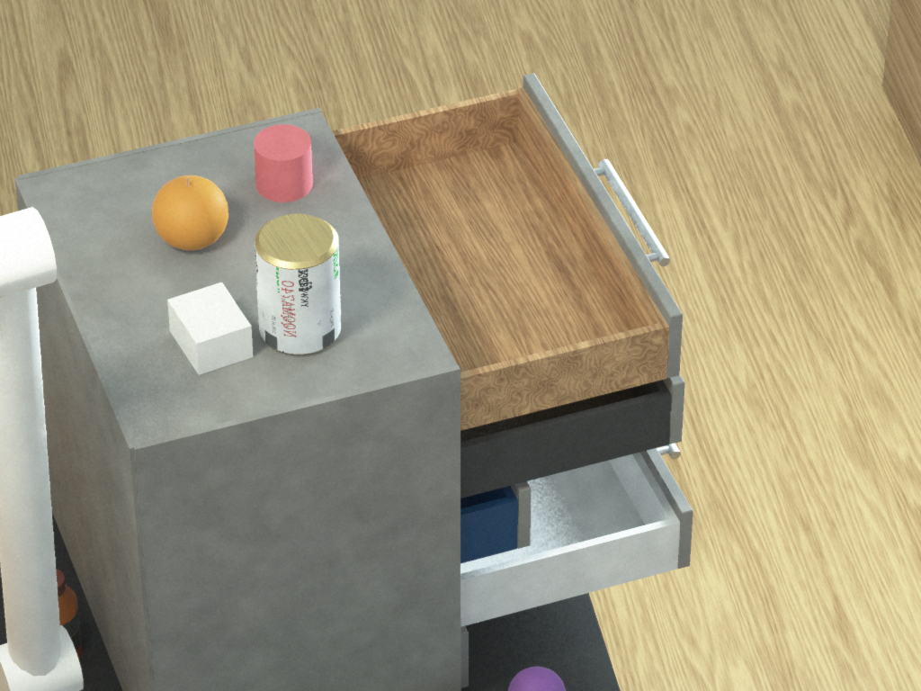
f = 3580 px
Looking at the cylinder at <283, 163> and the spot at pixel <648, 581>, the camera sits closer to the cylinder at <283, 163>.
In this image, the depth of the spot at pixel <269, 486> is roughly 10.5 feet.
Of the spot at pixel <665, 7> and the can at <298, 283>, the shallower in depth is the can at <298, 283>.
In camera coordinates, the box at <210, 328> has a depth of 10.4 feet.
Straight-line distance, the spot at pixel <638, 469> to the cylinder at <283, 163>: 1.6 feet.
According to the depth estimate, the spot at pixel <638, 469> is 11.5 feet from the camera.
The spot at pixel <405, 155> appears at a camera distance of 11.6 feet.
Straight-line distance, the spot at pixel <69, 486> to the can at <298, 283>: 1.6 feet.
